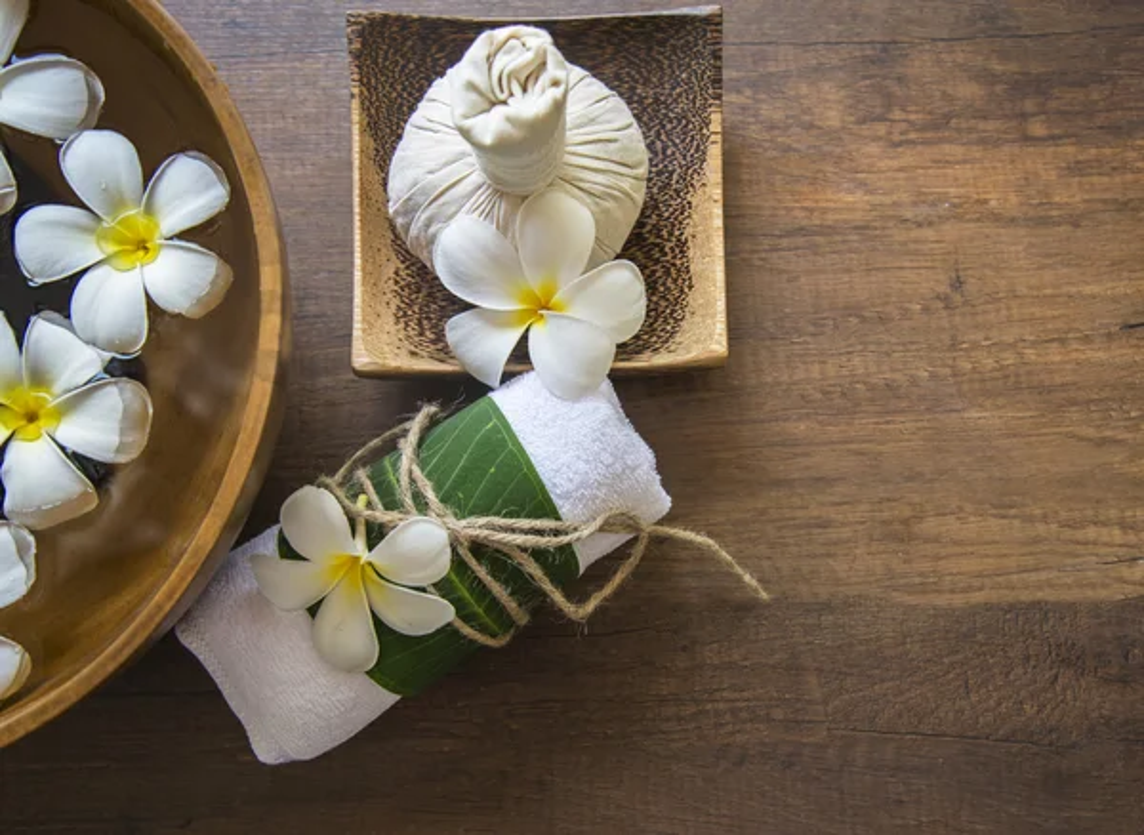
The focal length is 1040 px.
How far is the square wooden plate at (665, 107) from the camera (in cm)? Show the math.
Edges: (353, 192), (723, 192)
Actual size ≈ 22.0 cm
Size in the image = 723 - 353 = 370 px
Depth = focal length * actual size / size in the image = 1040 * 22.0 / 370 = 61.8 cm
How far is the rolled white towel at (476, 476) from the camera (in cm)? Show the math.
Edges: (221, 691), (629, 420)
Actual size ≈ 26.3 cm
Size in the image = sqrt((629 - 221)^2 + (691 - 420)^2) = 490 px
Depth = focal length * actual size / size in the image = 1040 * 26.3 / 490 = 55.8 cm
